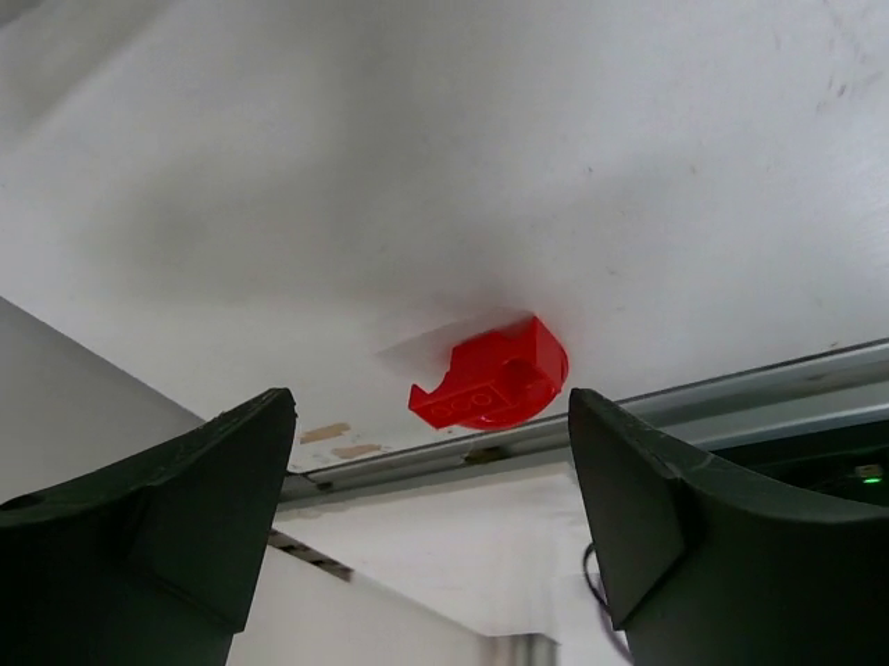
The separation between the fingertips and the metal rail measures 14.4 centimeters.
